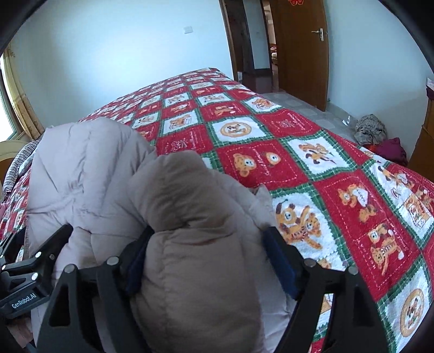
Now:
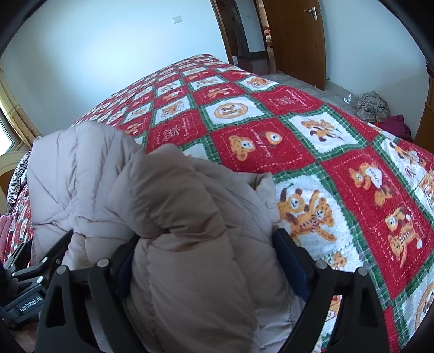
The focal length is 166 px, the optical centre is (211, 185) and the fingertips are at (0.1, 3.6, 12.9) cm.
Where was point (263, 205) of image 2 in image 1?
[263, 210]
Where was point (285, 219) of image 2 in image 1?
[279, 228]
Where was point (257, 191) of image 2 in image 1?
[257, 197]
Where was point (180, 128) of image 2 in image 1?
[188, 141]
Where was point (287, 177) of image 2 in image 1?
[283, 193]
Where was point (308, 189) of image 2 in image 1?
[300, 204]
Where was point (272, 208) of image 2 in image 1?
[271, 212]
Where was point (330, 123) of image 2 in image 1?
[325, 147]
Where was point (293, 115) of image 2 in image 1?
[291, 138]
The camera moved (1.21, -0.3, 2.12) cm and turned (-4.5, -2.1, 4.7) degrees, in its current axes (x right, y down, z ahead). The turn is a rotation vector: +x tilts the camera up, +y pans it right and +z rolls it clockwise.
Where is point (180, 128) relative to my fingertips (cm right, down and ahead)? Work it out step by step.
Same point in image 1: (188, 141)
Lens distortion: small
Corrected for the turn = (188, 141) rotated by (4.5, 2.1, -4.7) degrees = (190, 129)
Shift in x = 190 - 180 = 10 px
Pixels from centre = 190 - 211 = -21 px
Depth = (focal length * move right - pixels from centre * move ahead) / shift = (166 * 1.21 - (-21) * 2.12) / 10 = (200.86 - (-44.52)) / 10 = 245.38 / 10 = 24.5 cm
Right of the camera ≈ -4.9 cm
Down from the camera ≈ -8.9 cm
From the fingertips = (right, down, depth) - fingertips = (-4.9, -8.9, 24.5) - (0.1, 3.6, 12.9) = (-5.0, -12.5, 11.6) cm
Would closing now pinch that exact spot? no
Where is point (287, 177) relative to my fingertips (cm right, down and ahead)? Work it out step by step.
Same point in image 1: (283, 193)
Lens distortion: small
Corrected for the turn = (283, 193) rotated by (4.5, 2.1, -4.7) degrees = (290, 174)
Shift in x = 290 - 287 = 3 px, too small to triangulate
Depth ≈ 14.2 cm
Right of the camera ≈ 7.0 cm
Down from the camera ≈ -0.7 cm
From the fingertips = (right, down, depth) - fingertips = (7.0, -0.7, 14.2) - (0.1, 3.6, 12.9) = (6.9, -4.3, 1.3) cm
Would closing now pinch that exact spot? no
